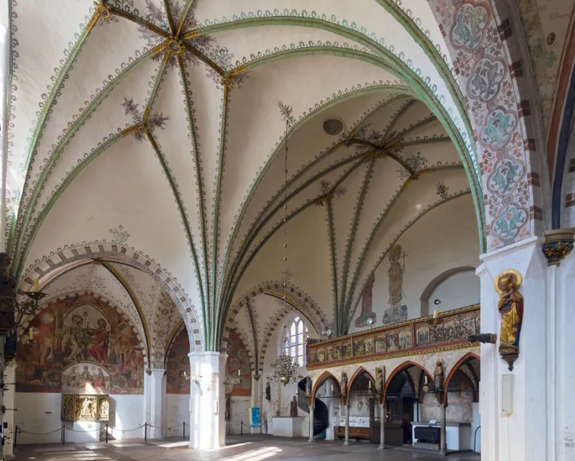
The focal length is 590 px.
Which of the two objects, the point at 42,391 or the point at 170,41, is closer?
the point at 170,41

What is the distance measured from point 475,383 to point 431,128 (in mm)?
7950

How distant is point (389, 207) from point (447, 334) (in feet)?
19.9

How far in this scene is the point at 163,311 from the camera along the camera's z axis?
27262 millimetres

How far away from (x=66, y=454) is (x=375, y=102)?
14.7 metres

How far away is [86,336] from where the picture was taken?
26936 millimetres

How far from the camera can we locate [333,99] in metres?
14.2

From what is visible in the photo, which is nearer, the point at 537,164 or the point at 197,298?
the point at 537,164

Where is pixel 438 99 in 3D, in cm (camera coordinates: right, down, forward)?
(264, -230, 1033)

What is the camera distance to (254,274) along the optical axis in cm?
2197

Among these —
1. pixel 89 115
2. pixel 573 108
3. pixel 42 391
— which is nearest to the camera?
pixel 573 108

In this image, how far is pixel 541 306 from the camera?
26.3 ft

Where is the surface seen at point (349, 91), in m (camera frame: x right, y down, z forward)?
(1.43, -3.22, 13.74)

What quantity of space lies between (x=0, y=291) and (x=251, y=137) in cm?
848

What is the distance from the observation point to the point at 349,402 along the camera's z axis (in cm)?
2042

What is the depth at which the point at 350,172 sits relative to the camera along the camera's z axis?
19.4 meters

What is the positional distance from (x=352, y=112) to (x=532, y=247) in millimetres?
8542

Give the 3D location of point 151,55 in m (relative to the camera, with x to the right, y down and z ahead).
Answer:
(-3.19, -4.10, 14.02)

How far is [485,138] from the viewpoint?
8866 millimetres

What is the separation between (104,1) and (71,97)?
2.82 meters

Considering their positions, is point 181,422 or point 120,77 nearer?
point 120,77

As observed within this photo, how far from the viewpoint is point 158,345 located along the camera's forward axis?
27.6m

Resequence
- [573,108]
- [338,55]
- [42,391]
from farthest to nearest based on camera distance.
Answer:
[42,391] > [338,55] > [573,108]
